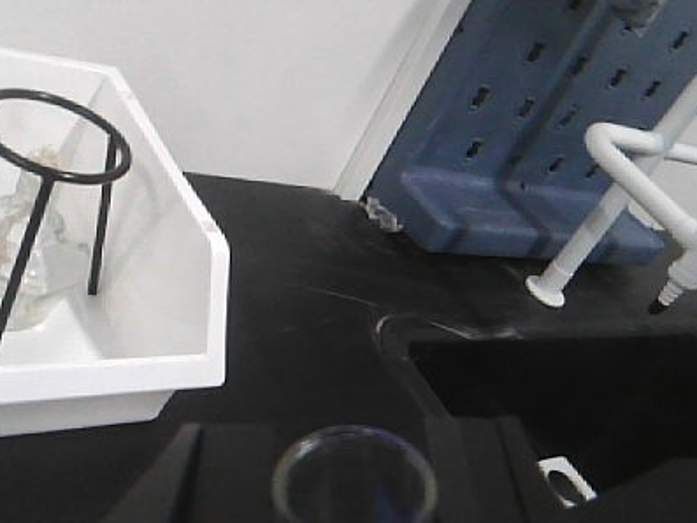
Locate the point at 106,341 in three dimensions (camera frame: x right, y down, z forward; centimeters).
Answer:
(-14.8, 4.9, 53.1)

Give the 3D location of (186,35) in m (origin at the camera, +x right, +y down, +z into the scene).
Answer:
(-0.125, -0.174, 0.670)

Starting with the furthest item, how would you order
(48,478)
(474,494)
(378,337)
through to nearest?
1. (378,337)
2. (48,478)
3. (474,494)

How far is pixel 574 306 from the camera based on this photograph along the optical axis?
0.900 m

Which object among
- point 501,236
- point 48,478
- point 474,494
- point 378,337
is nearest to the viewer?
point 474,494

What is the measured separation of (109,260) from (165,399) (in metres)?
0.102

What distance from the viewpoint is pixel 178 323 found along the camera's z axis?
48.6cm

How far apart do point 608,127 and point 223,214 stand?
33.7cm

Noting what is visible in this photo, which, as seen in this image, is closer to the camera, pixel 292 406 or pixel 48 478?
pixel 48 478

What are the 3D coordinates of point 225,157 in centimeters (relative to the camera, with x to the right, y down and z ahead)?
(-10.9, -9.3, 77.1)

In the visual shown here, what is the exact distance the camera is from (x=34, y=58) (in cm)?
55.5

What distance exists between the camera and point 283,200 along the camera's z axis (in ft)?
2.620

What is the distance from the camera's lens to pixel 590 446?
0.974 metres

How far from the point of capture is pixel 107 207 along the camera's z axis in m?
0.505

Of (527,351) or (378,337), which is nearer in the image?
(378,337)

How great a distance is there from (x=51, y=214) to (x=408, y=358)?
0.307 meters

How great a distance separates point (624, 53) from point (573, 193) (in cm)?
18.3

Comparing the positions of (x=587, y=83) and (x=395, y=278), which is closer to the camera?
(x=395, y=278)

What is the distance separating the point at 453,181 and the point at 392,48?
0.542 ft

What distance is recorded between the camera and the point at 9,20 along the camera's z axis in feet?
1.949

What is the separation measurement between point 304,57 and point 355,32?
0.050 m

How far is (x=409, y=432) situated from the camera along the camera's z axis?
24.19 inches

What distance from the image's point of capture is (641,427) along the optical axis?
39.71 inches
